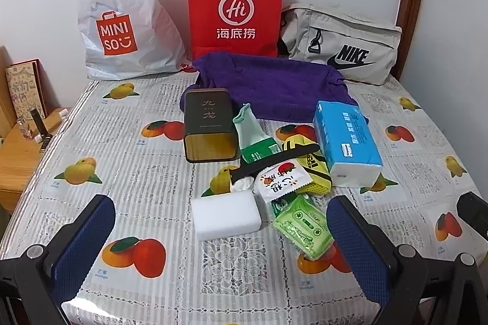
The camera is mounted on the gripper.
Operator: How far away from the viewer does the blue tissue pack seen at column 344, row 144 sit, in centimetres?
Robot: 35.2 cm
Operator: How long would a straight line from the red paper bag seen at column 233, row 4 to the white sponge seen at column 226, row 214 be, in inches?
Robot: 18.8 in
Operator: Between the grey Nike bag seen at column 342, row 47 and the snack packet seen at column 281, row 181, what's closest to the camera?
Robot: The snack packet
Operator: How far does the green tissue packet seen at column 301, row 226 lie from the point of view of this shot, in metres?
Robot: 0.279 m
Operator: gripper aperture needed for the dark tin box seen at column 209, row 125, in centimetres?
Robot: 7.4 cm
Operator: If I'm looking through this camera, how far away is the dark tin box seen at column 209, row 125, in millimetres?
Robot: 375 mm
